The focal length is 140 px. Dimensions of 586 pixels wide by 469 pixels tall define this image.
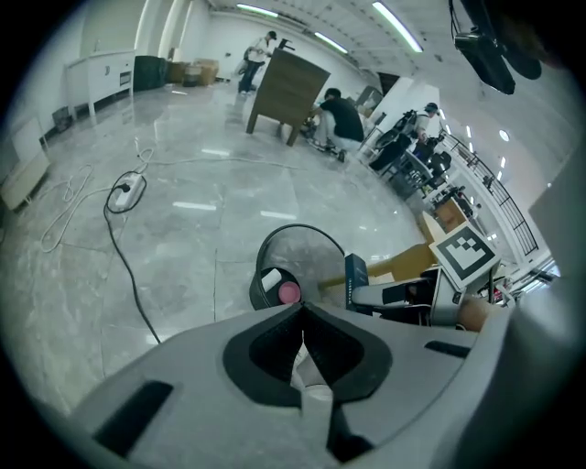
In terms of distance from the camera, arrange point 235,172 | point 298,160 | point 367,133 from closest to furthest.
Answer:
1. point 235,172
2. point 298,160
3. point 367,133

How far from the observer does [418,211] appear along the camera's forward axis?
218.4 centimetres

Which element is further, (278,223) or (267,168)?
(267,168)

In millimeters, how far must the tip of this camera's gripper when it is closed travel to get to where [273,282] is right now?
381

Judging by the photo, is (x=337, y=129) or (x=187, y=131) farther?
(x=337, y=129)

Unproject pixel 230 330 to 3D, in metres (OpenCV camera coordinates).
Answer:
(-0.041, 0.058, 0.069)

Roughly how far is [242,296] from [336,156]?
196.9 centimetres

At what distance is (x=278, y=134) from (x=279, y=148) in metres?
0.396

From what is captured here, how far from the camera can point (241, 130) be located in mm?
1020

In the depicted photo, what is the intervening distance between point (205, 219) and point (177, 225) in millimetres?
113

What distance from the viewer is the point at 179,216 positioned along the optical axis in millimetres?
443

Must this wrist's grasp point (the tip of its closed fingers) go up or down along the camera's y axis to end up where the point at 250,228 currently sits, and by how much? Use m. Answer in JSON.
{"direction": "up", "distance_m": 0.079}

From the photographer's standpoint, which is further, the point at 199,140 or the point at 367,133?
the point at 367,133

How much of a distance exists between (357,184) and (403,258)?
1.403 meters

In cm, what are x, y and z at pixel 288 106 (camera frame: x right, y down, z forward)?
(-7.7, -105.0, 89.5)

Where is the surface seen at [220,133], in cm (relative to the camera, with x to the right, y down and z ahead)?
(-61.4, -80.1, 86.3)

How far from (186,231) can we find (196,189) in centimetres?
23.1

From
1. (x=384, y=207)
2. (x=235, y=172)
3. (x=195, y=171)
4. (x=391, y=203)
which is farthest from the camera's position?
(x=391, y=203)

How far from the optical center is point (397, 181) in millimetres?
2540

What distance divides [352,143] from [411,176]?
6.476ft

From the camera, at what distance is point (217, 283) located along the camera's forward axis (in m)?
0.402

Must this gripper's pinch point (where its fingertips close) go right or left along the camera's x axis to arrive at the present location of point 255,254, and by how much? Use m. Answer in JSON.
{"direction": "left", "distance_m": 0.171}

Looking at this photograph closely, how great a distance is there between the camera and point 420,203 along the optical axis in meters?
2.166

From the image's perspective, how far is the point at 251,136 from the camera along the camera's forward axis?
3.348 ft

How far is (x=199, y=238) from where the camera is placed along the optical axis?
44.5 cm

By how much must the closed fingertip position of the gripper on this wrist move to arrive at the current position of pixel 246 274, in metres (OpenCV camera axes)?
(-0.190, 0.087, 0.353)

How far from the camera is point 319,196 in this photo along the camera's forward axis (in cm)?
93.9
